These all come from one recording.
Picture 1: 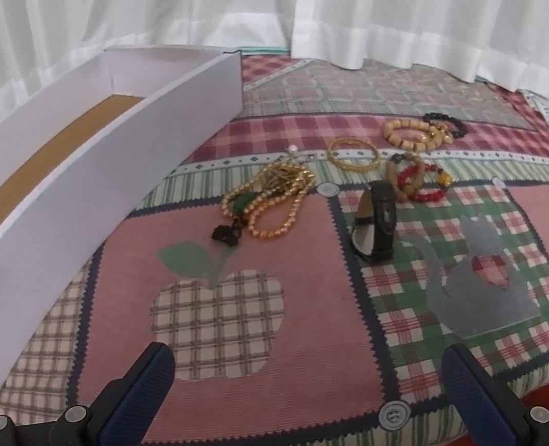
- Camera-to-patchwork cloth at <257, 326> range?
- 238 mm
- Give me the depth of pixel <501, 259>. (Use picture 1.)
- 275 mm
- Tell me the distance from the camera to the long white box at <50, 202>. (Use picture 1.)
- 224 mm
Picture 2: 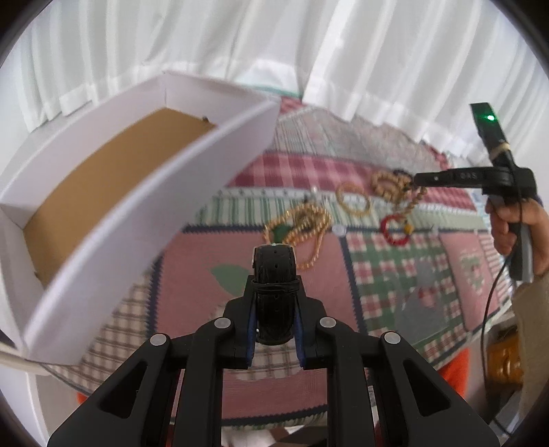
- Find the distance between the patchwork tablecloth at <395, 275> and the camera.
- 279 mm
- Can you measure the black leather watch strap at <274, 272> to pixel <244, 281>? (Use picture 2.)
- 155 mm
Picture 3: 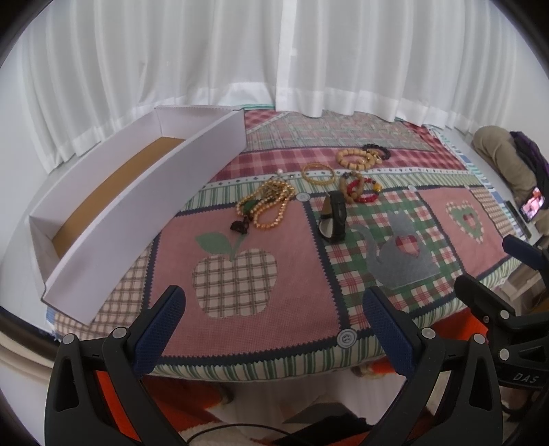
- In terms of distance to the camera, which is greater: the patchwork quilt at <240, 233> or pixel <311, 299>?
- The patchwork quilt at <240, 233>
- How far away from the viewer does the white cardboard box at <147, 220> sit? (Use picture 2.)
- 185 mm
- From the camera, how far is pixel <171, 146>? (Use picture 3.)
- 495 mm
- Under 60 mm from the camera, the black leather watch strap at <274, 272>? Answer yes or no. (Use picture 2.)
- No
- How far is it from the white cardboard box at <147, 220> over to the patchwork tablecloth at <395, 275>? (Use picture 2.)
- 334 mm
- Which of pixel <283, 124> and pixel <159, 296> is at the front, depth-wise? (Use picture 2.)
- Pixel <159, 296>
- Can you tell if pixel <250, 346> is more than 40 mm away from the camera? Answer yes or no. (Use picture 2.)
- Yes
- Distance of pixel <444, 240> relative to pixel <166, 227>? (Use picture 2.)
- 506 mm
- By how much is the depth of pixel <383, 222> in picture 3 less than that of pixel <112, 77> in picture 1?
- 198 mm
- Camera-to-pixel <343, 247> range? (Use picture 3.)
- 290 mm
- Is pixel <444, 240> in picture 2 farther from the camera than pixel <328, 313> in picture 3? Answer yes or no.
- Yes
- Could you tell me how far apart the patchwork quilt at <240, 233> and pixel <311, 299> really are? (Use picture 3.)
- 140 mm
